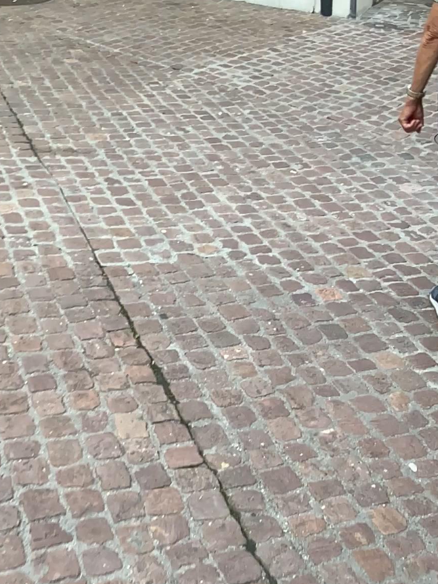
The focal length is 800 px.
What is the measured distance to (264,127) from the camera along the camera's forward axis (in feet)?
15.3

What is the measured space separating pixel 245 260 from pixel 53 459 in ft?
4.58

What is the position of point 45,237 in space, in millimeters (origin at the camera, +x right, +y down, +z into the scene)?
(-699, -219, 3256)

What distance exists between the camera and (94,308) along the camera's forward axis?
111 inches

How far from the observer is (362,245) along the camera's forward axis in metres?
3.44

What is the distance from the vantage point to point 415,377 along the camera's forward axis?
261 cm

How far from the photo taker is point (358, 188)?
13.1 feet

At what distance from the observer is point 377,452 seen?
2262mm

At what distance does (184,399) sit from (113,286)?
2.36 feet

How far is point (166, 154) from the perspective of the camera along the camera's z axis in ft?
13.9

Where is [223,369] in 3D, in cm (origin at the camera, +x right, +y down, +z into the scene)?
(1, 25, 257)

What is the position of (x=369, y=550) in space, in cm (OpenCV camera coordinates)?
(37, 63, 193)

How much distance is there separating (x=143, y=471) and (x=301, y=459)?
17.5 inches

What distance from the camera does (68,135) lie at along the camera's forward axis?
14.3ft

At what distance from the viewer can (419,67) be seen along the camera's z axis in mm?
2560
